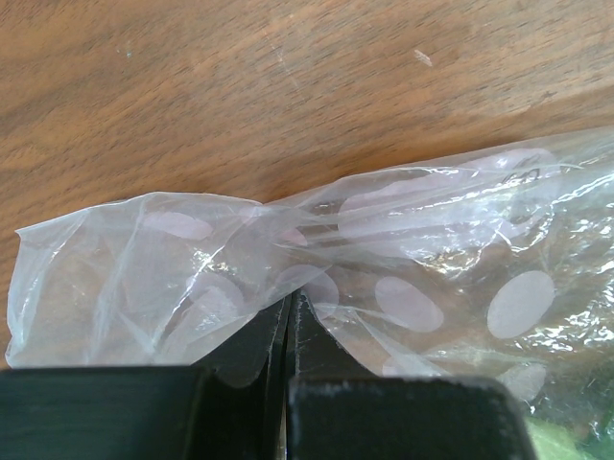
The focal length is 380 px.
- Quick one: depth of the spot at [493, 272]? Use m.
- 0.121 metres or so.
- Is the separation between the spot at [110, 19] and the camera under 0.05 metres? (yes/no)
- no
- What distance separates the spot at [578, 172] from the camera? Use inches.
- The camera is 4.1 inches from the spot at [578, 172].
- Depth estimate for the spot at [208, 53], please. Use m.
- It's about 0.116 metres away.
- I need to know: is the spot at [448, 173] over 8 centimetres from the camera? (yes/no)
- yes
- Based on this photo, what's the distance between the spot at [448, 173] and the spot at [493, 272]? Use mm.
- Approximately 37 millimetres.
